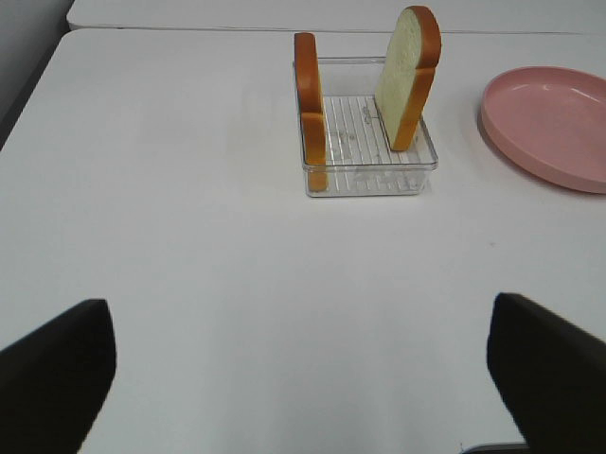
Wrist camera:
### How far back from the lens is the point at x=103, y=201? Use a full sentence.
The distance from the camera to the point at x=103, y=201 is 46.8 centimetres.

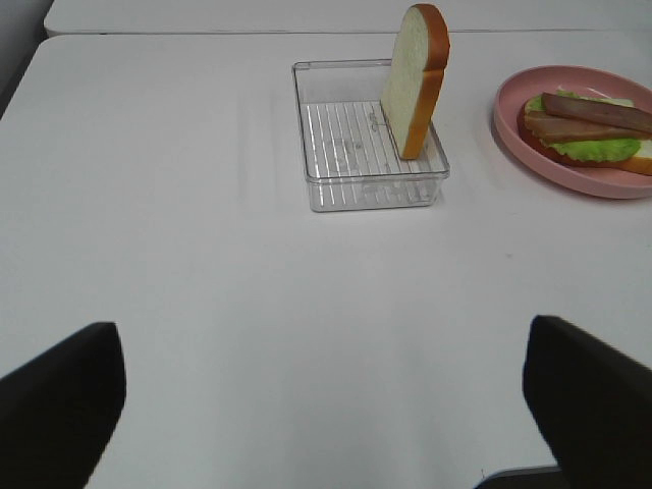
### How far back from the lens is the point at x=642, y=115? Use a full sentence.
The distance from the camera to the point at x=642, y=115 is 53.6 centimetres.

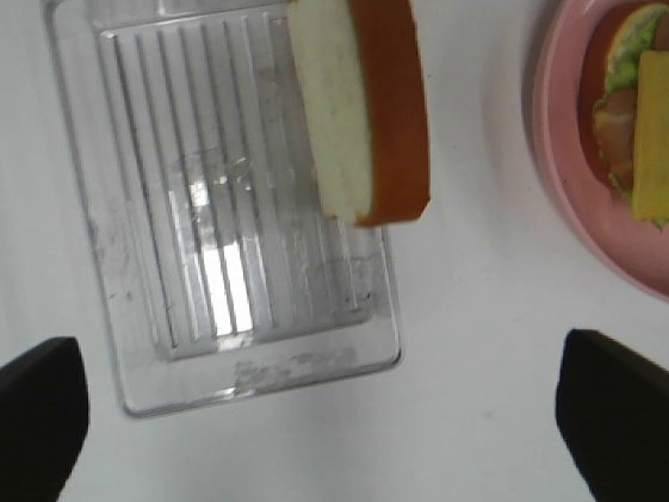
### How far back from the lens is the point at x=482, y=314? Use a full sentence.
The distance from the camera to the point at x=482, y=314 is 33.3 centimetres.

